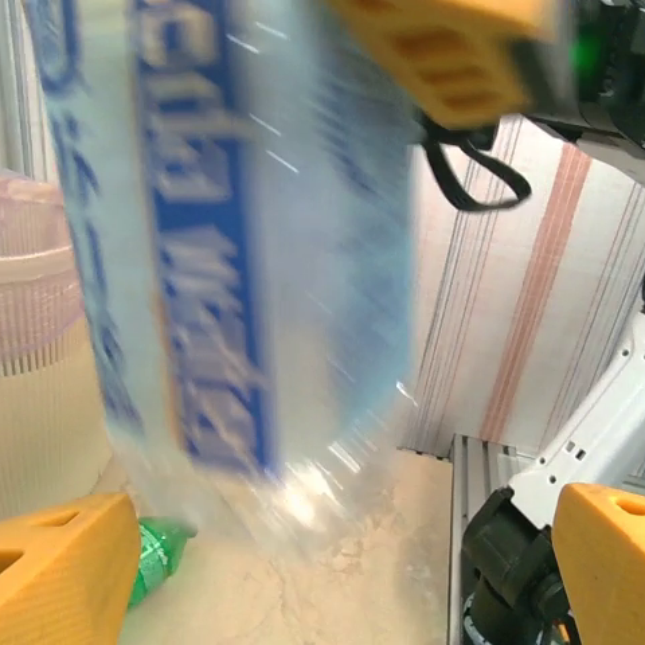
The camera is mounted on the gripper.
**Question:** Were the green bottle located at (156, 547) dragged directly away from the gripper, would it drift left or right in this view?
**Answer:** Left

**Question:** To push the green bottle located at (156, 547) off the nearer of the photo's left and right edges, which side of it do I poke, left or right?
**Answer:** Right

